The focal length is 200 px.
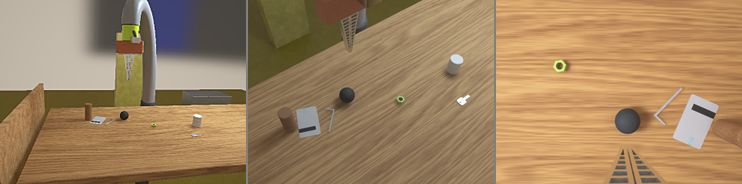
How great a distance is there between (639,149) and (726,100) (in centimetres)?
17.8

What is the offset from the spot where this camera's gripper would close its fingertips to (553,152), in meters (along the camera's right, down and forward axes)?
(-0.122, 0.058, 0.193)

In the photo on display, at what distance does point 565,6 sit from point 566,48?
0.242ft

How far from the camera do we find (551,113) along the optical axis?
35.5 centimetres

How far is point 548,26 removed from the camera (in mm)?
352

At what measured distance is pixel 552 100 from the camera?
354 millimetres

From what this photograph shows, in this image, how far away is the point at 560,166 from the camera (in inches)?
14.03

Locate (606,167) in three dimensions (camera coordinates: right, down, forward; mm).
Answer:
(-22, 135, 357)

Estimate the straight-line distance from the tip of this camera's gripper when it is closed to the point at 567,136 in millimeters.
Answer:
218

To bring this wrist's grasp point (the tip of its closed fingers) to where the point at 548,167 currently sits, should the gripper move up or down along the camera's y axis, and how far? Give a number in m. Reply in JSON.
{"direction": "down", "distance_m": 0.085}

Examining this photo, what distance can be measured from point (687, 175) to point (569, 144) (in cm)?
21.9

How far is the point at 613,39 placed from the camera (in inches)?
13.93

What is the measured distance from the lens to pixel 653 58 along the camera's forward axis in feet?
1.165

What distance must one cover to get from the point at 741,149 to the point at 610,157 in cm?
23.5

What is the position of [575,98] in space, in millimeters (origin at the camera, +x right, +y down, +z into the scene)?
(-76, 11, 355)

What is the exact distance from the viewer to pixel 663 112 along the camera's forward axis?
35.7cm

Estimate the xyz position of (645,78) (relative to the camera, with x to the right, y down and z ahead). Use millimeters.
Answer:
(47, -24, 356)

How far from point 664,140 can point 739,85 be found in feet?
0.542

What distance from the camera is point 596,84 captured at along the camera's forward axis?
35.5cm

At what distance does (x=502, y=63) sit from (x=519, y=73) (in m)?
0.035

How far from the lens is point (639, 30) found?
1.161 feet

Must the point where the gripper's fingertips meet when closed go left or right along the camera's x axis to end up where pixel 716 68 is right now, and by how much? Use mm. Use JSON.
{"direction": "right", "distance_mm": 167}
